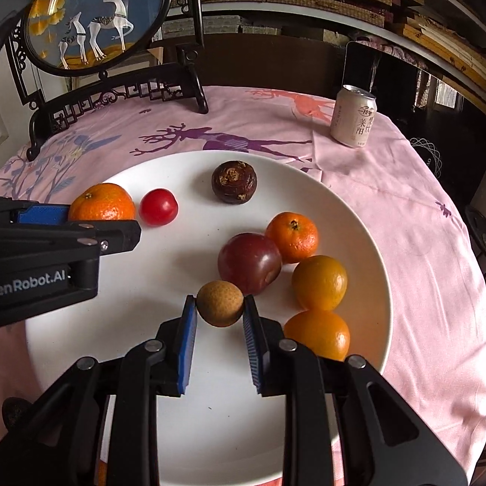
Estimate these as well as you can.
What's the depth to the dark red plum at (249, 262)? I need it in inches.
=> About 5.2 in from the camera.
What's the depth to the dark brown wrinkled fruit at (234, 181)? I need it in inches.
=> About 7.5 in from the camera.
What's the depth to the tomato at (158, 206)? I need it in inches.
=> About 6.8 in from the camera.
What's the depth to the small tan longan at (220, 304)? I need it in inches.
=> About 4.3 in from the camera.
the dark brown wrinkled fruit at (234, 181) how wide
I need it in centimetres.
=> Probably around 3.9 cm.
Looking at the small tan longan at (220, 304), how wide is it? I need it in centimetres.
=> Something like 2.4 cm.
